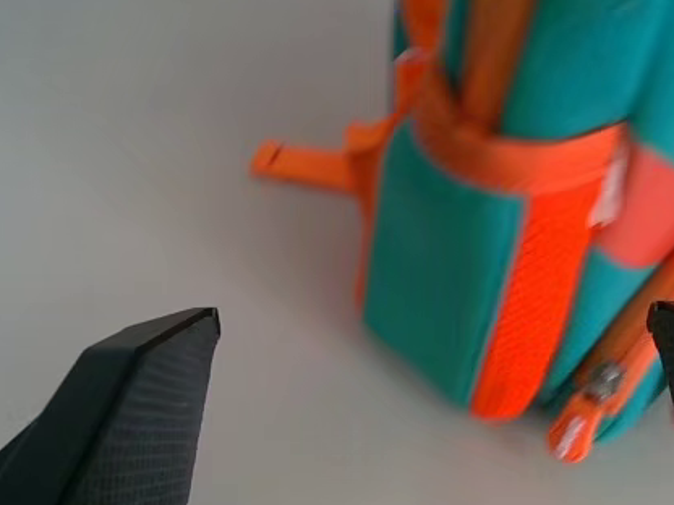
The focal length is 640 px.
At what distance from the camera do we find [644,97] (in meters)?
0.132

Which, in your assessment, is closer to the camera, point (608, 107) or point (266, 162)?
point (608, 107)

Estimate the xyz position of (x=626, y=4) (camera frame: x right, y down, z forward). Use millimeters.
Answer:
(53, -46, 116)

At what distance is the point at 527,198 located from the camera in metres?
0.140

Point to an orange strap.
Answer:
[305, 167]

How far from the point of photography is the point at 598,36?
120mm

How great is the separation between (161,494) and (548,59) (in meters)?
0.104

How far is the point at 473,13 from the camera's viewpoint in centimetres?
13.0

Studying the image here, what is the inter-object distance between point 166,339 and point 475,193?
0.276 ft

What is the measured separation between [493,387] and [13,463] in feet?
0.453

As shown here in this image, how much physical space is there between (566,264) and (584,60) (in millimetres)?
51

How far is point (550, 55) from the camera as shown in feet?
0.408

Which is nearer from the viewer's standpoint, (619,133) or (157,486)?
(157,486)

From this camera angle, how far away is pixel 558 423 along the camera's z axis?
0.590 feet

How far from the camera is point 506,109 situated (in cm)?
13.3

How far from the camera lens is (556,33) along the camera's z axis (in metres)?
0.121

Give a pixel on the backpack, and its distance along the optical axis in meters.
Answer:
(588, 149), 0.134 meters

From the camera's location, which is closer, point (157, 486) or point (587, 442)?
point (157, 486)

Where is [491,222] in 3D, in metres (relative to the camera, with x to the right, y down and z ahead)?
(0.036, -0.007, 0.145)
